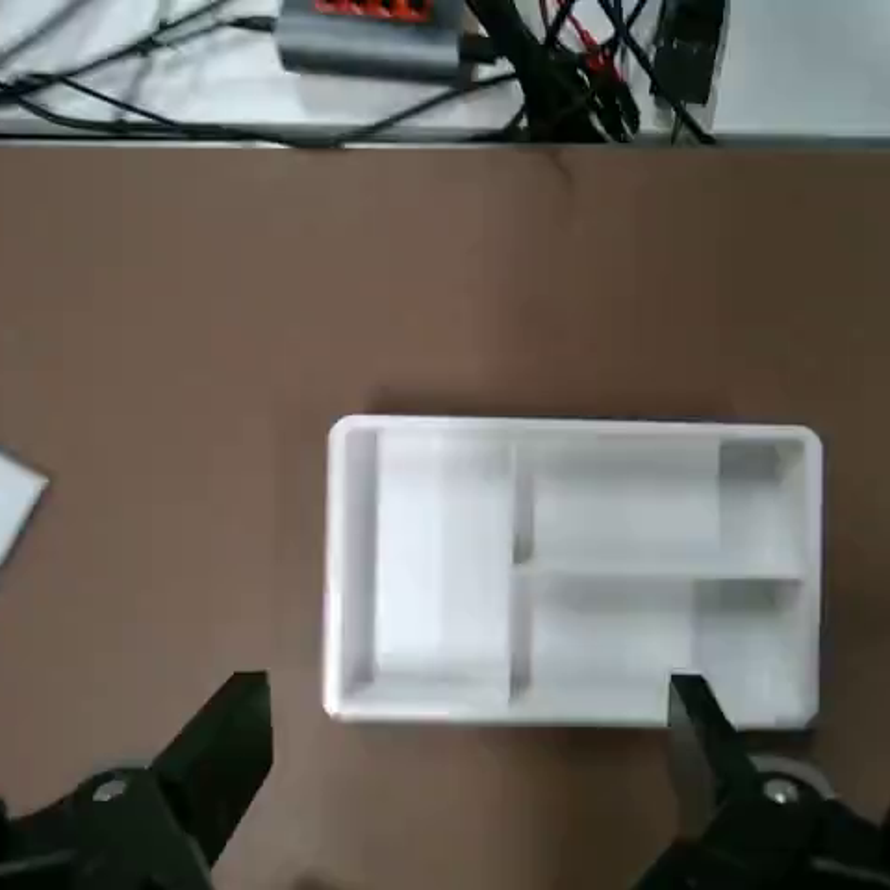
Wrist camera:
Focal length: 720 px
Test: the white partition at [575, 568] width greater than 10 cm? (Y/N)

Y

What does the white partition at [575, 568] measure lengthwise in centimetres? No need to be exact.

24 cm

